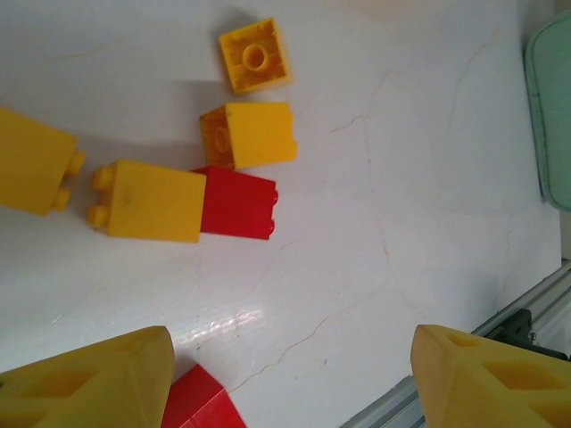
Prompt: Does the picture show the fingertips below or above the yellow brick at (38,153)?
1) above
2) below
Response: 2

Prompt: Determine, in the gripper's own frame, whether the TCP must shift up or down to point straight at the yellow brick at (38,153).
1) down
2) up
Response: 2

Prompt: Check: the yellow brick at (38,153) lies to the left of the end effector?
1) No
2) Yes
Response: 2

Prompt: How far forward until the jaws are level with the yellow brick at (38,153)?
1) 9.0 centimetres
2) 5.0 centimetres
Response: 2

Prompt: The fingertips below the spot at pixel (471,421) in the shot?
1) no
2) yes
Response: 1

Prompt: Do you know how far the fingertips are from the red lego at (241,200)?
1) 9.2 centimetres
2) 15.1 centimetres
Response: 1

